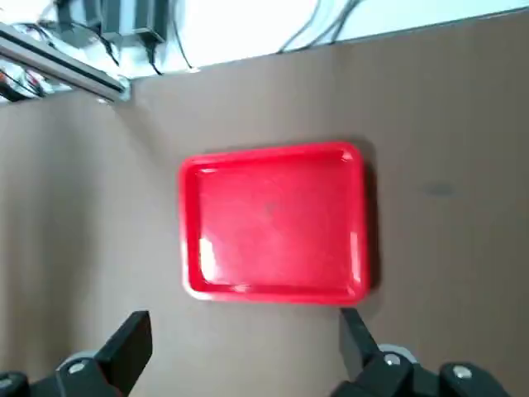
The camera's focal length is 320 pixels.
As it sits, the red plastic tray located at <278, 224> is 32 millimetres tall.
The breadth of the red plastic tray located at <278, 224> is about 329 millimetres.
